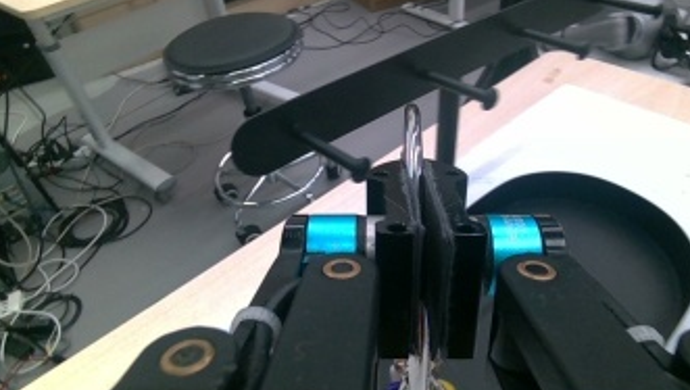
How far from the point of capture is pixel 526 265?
0.242 ft

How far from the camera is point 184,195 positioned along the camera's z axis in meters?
1.47

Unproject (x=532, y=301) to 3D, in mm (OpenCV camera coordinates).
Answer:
(28, 16, 64)

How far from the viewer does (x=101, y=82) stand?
215.0cm

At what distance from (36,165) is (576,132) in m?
1.73

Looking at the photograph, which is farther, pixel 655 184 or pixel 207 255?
pixel 207 255

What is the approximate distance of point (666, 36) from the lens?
1.57 metres

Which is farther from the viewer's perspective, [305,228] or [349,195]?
[349,195]

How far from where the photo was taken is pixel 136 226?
138.5 cm

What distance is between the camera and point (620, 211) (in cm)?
34.5

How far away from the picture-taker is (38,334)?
113.4 centimetres

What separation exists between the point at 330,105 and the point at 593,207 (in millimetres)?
279

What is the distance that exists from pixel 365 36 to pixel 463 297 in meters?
2.26

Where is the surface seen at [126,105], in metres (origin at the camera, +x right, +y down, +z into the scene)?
(-0.916, -0.377, 1.955)

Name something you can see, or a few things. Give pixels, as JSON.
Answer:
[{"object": "metal key ring", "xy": [411, 144]}]

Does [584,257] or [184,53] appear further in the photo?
[184,53]

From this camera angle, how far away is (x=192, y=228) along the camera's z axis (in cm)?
134.9

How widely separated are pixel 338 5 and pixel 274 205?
5.333ft
